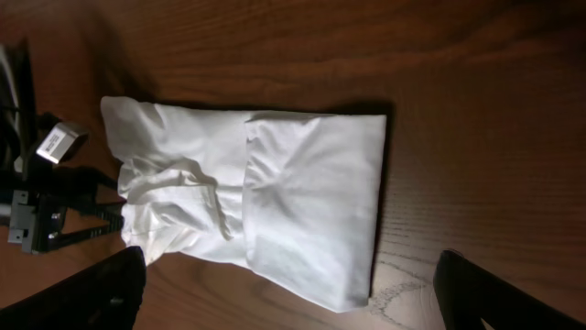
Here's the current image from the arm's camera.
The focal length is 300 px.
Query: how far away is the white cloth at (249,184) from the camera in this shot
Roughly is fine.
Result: about 32 cm
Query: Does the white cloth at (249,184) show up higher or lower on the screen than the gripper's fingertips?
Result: higher
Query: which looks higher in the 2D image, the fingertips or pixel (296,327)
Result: the fingertips
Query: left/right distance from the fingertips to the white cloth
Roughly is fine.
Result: 5 cm left
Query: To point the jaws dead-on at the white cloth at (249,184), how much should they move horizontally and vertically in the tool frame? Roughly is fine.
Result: 5 cm left and 8 cm down
